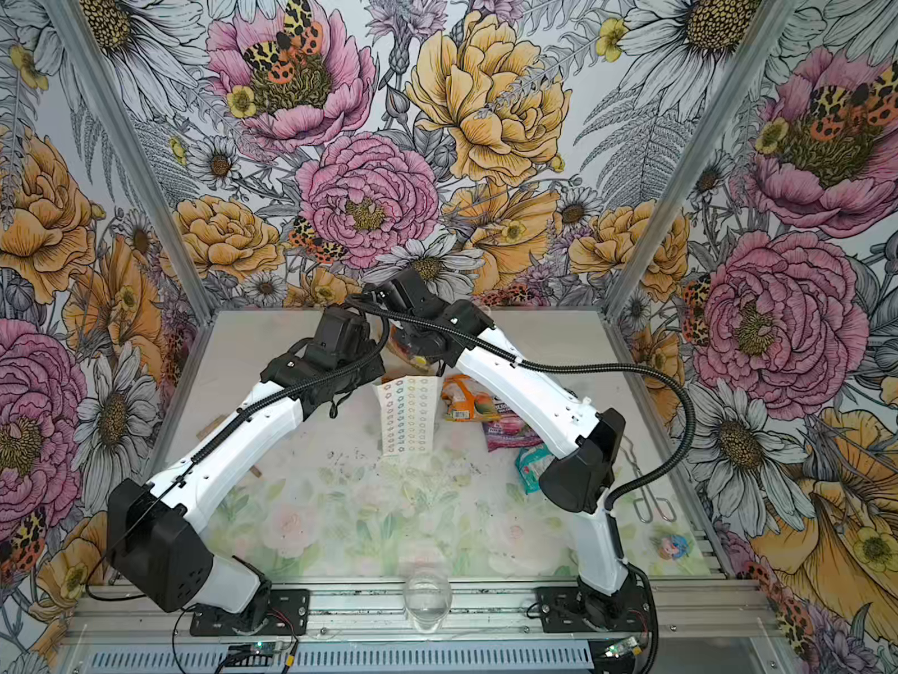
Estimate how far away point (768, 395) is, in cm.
76.8
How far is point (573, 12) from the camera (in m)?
0.75
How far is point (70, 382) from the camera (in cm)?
75.0
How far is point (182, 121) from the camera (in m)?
0.88
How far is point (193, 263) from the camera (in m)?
1.15
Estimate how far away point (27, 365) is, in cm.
66.2
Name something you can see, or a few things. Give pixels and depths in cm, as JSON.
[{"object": "white printed paper bag", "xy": [407, 404], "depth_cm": 81.4}, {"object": "small colourful toy", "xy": [674, 547], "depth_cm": 77.4}, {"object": "aluminium front rail", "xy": [505, 627], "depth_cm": 74.5}, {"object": "clear glass bowl", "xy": [427, 592], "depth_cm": 78.9}]
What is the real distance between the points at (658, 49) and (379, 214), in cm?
62.4
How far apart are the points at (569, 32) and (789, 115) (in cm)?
39.9
